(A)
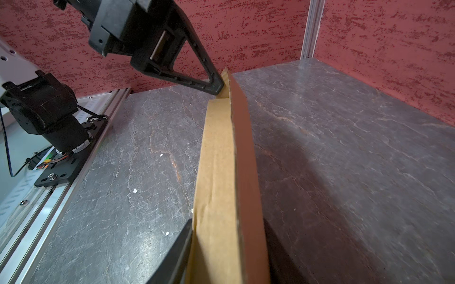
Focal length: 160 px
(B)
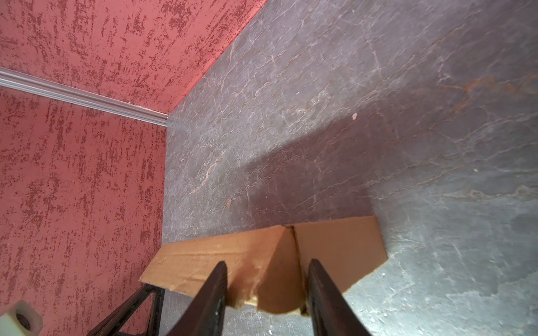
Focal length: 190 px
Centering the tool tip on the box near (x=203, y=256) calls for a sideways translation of 1.7 in to the left.
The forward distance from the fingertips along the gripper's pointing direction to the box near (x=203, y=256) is 1.4 in.
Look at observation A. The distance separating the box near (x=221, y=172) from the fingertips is 1.2 in.
